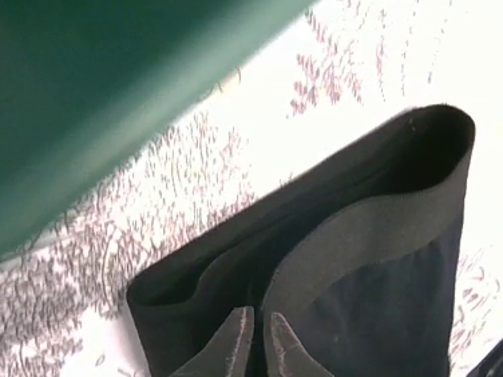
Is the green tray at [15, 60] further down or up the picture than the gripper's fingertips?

up

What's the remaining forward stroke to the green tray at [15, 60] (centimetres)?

1.8 cm

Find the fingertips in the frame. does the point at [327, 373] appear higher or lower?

lower

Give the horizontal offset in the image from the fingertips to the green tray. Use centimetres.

left 5.0 cm

